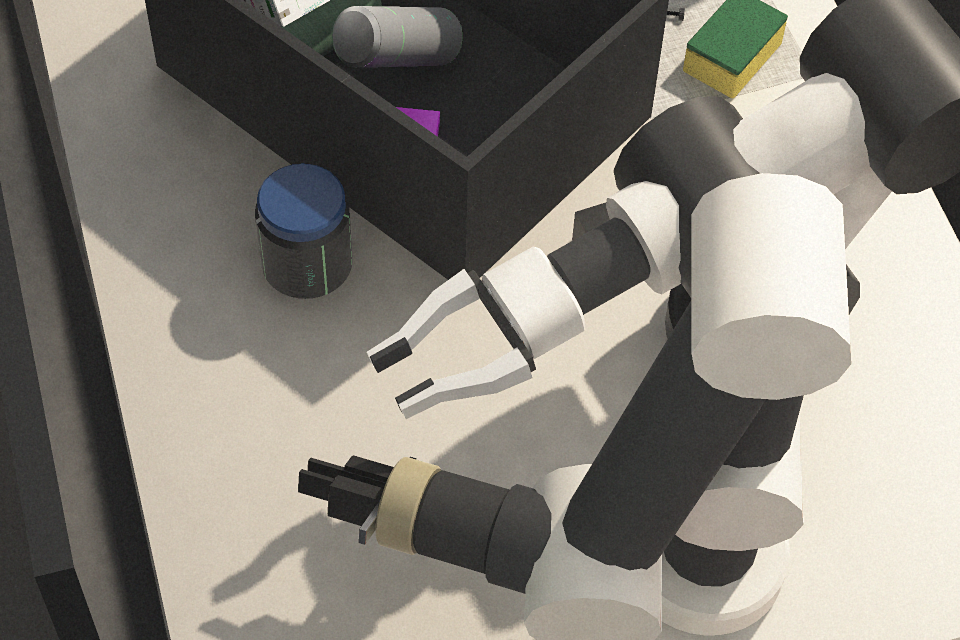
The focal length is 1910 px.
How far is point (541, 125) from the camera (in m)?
1.565
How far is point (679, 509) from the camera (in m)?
1.283
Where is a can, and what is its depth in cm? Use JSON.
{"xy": [396, 36], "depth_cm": 166.4}
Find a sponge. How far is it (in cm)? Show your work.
Position in the image: (734, 44)
Opposite edges: (708, 19), (761, 65)
Size in the image = √((761 - 708)² + (65 - 19)²) = 70 px
True size ≈ 6.5 cm
Distance = focal length · true size / size in the image = 1910 · 6.5 / 70 = 177.4 cm
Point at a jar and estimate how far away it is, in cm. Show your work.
Position in the image: (304, 231)
Opposite edges: (299, 164), (307, 298)
Size in the image = √((307 - 299)² + (298 - 164)²) = 134 px
True size ≈ 11.7 cm
Distance = focal length · true size / size in the image = 1910 · 11.7 / 134 = 166.8 cm
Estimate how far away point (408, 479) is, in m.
1.380
